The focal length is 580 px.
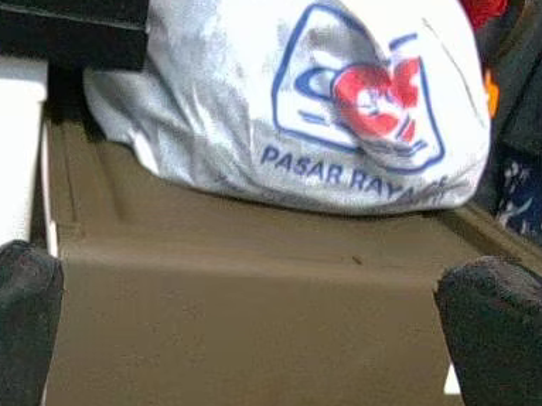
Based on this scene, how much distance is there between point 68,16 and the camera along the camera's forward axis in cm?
37.2

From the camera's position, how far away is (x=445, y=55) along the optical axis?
47.6 centimetres

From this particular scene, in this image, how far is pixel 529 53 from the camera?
3.245ft

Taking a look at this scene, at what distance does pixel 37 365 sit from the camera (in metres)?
0.080

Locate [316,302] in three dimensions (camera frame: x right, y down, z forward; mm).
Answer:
(27, 59, 347)

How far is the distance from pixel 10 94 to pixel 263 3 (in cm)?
19.0

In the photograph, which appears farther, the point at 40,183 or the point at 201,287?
the point at 40,183

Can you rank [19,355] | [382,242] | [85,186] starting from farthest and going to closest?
[382,242] > [85,186] > [19,355]

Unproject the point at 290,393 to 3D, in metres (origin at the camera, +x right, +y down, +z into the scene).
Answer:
(0.012, 0.117, 0.350)

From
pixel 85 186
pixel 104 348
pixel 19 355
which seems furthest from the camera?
pixel 85 186

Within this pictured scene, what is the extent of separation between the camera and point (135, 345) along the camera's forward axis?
0.303m

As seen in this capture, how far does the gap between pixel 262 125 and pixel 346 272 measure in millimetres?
126

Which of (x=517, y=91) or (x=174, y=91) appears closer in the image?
(x=174, y=91)

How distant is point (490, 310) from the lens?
0.289 feet

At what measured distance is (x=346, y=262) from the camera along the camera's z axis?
0.364 metres

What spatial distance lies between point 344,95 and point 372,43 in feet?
0.131

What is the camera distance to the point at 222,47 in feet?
1.365

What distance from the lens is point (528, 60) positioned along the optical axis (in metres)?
0.995

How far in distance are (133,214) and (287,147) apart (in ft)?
0.426

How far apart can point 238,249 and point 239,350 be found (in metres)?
0.059

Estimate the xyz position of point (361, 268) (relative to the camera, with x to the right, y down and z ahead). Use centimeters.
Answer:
(5.5, 4.1, 36.5)

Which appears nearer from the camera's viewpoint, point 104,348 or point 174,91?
point 104,348

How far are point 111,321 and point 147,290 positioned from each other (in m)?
0.025
